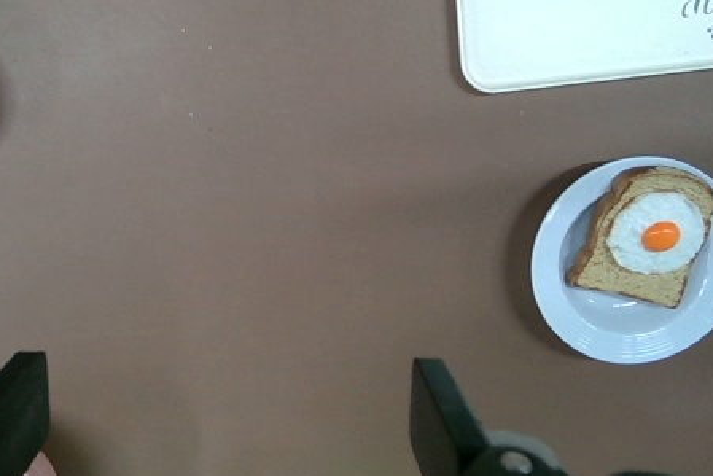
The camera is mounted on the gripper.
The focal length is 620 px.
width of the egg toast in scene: 10.5cm
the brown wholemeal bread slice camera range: 63.1cm
